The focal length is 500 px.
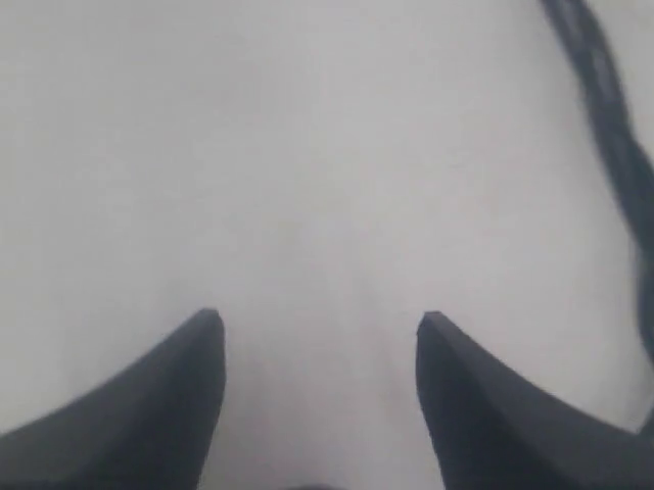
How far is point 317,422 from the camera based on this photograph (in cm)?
21.3

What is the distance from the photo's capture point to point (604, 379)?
0.231 m

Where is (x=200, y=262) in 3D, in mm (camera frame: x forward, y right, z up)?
(226, -56, -18)

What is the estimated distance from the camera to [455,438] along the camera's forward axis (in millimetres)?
93

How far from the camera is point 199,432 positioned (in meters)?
0.101

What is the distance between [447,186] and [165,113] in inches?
5.73

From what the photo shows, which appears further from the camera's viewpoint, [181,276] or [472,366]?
[181,276]

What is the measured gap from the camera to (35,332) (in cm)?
21.1

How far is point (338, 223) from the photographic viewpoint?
24.0 cm

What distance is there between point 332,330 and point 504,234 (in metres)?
0.102

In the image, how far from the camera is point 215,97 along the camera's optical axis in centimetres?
25.5

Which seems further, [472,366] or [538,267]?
[538,267]

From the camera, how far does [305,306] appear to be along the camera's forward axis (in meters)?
0.225

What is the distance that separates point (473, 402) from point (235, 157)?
0.186 meters

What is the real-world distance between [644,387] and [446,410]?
0.605 feet

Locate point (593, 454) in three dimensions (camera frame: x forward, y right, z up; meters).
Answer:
(0.060, 0.032, -0.028)

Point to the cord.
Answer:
(612, 123)
